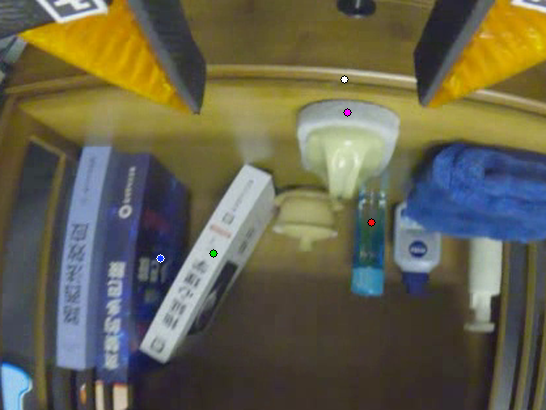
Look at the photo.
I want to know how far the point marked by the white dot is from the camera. Approximately 0.273 m.
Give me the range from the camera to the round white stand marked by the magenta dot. Approximately 0.287 m.
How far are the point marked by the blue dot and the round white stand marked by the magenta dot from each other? Approximately 0.301 m.
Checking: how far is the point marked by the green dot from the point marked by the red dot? Approximately 0.202 m.
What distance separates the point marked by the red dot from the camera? Approximately 0.516 m.
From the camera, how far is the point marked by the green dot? Approximately 0.436 m.
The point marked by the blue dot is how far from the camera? Approximately 0.481 m.
